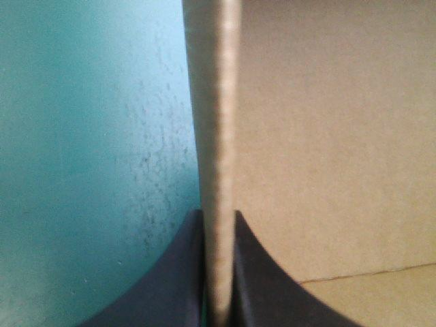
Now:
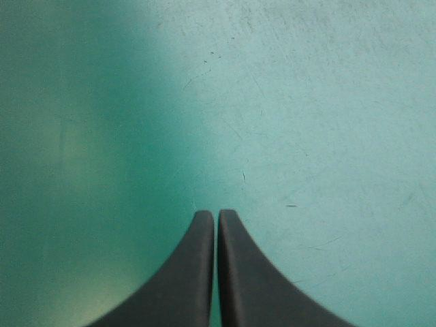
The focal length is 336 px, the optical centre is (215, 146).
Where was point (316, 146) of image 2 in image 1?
out of view
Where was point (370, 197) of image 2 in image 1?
out of view
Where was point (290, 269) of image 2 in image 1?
out of view
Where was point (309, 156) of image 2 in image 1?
out of view
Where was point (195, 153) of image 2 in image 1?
out of view
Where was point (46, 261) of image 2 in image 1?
out of view
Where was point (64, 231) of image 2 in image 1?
out of view
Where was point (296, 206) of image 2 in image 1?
out of view
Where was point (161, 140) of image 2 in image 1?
out of view
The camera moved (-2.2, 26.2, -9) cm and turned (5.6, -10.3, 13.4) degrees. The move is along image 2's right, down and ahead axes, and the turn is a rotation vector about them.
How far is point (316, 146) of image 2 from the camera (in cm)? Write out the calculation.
Same point in image 1: out of view, so can't triangulate
Depth ≈ 32.0 cm
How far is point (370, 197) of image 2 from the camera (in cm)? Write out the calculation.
Same point in image 1: out of view, so can't triangulate
Depth ≈ 29.7 cm
